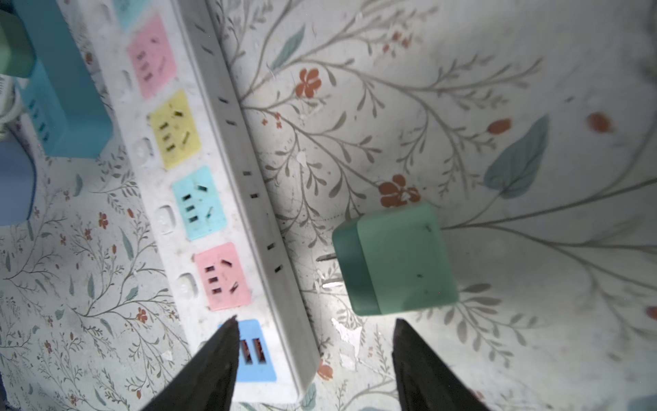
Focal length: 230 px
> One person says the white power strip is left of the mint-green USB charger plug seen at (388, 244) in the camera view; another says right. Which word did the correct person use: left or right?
Left.
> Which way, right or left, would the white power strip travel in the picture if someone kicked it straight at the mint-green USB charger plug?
Right.
